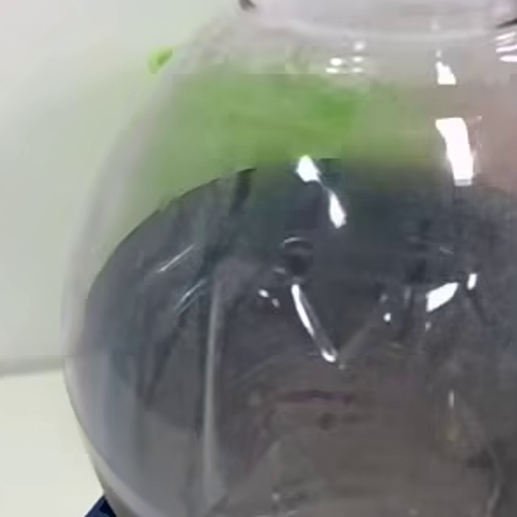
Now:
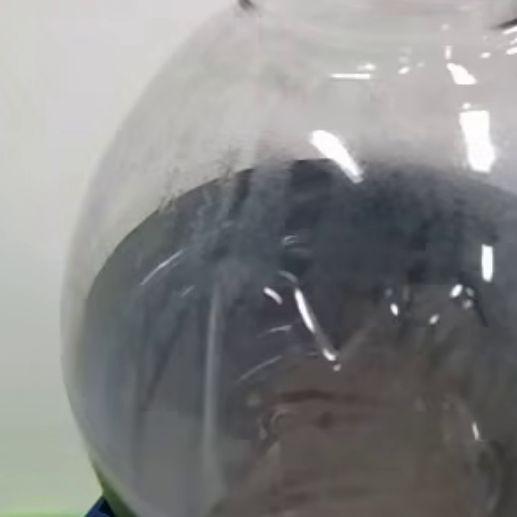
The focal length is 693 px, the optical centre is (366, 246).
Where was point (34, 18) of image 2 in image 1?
out of view
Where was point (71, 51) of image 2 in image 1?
out of view
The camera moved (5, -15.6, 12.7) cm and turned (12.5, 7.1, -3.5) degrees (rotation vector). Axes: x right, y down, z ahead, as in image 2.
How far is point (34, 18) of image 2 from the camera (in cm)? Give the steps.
In image 1: out of view, so can't triangulate
Depth by eye ≈ 28.4 cm
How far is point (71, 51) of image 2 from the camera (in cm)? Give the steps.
In image 1: out of view, so can't triangulate
Depth by eye ≈ 29.3 cm
